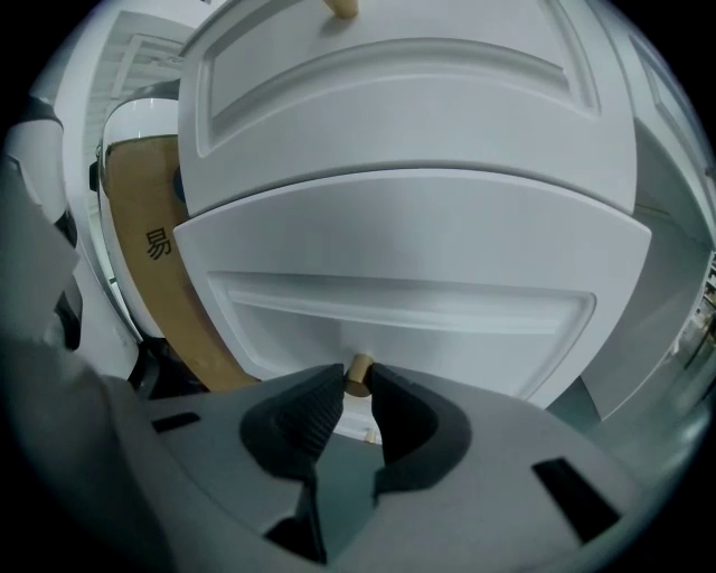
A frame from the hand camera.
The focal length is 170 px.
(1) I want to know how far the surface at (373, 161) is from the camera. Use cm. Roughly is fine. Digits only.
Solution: 7
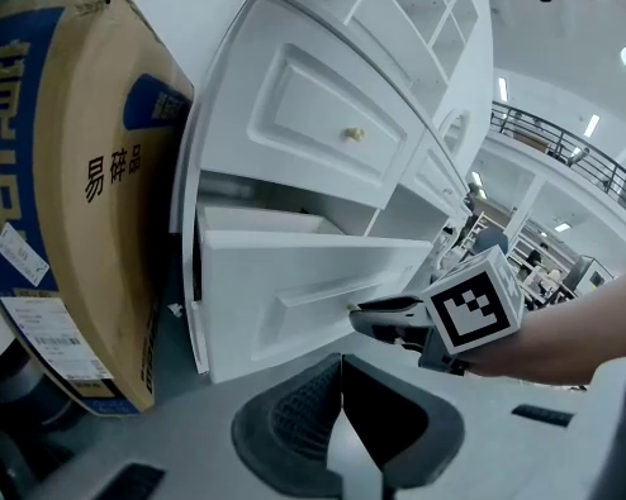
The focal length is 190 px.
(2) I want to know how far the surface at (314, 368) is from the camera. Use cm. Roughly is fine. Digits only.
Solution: 8
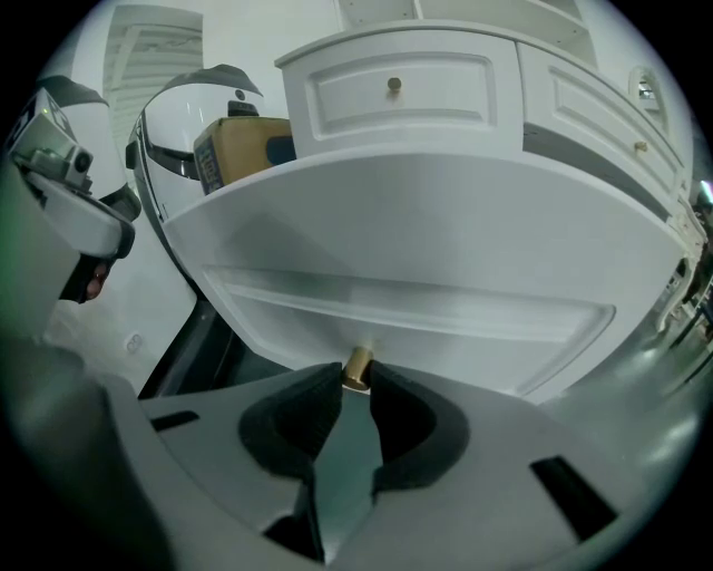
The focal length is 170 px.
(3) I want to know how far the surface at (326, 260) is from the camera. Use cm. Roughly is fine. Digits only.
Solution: 9
